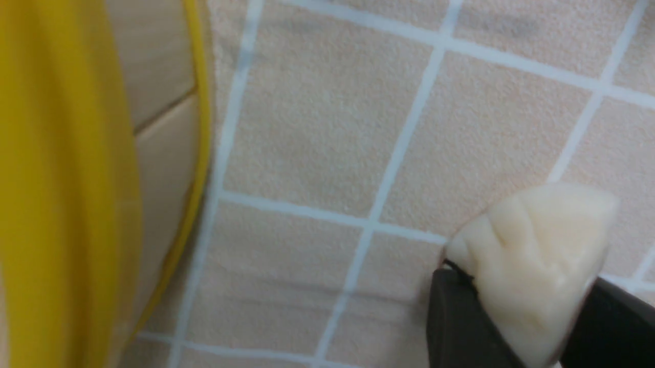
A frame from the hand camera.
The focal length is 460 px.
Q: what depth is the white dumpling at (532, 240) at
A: The camera is 10.3cm from the white dumpling at (532, 240).
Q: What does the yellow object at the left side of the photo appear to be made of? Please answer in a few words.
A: Most likely plastic.
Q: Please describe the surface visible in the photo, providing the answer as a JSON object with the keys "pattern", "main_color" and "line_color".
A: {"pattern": "grid of lines", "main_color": "beige", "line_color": "pale white-blue"}
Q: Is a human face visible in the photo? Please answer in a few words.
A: No, there is none.
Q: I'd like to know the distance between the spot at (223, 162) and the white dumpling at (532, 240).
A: About 7.4cm apart.
